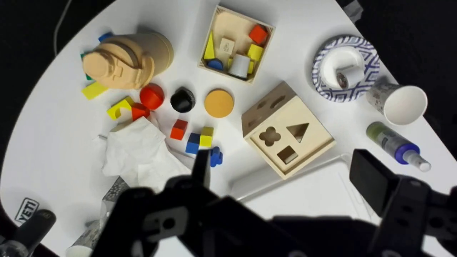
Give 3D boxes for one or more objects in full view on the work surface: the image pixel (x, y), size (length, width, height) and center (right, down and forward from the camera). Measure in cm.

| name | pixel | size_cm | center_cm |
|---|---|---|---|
| tan water bottle | [127, 61] | [8.4, 7.8, 25.8] | [-16.2, -13.6, 50.3] |
| wooden shape sorter box | [283, 130] | [15.2, 14.0, 13.9] | [12.7, -0.4, 61.5] |
| black bottle cap | [183, 101] | [5.3, 5.2, 4.6] | [-10.8, -7.2, 64.1] |

